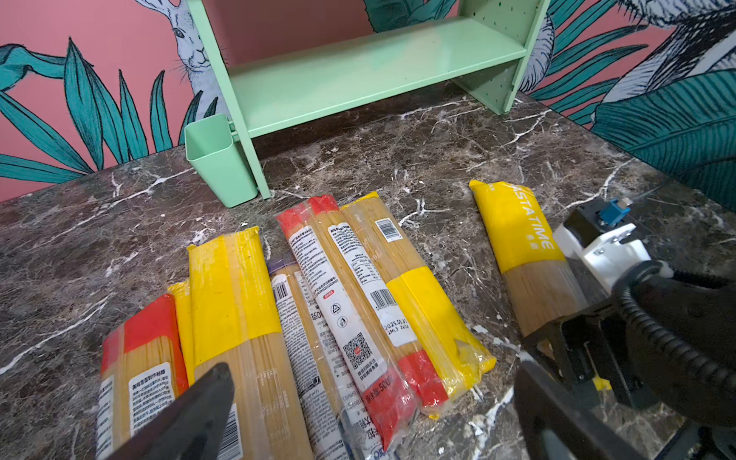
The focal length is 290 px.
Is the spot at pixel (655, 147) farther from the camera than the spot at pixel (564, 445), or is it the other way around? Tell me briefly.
I'd go with the spot at pixel (655, 147).
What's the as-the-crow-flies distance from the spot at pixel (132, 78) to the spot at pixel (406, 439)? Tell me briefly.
The distance is about 65.4 centimetres.
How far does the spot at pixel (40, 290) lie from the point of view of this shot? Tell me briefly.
Its depth is about 38.5 centimetres.
